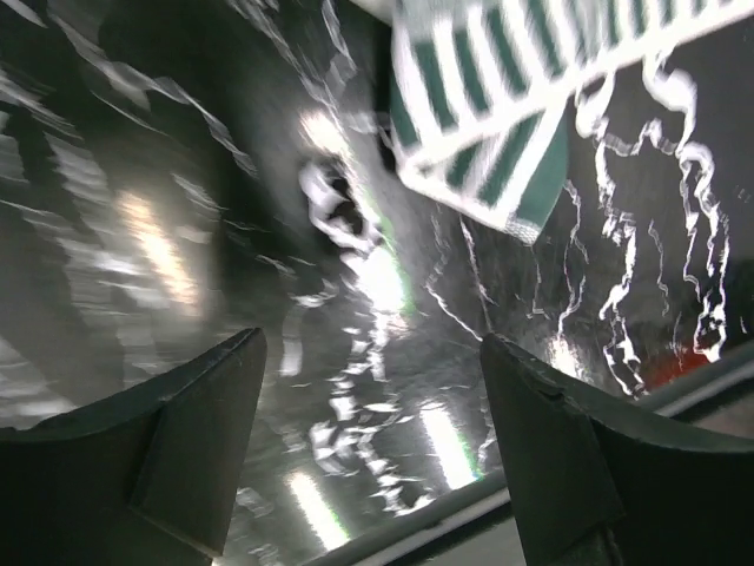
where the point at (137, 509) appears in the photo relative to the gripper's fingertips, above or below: below
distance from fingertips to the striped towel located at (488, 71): 4 inches
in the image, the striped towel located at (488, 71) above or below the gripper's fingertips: above
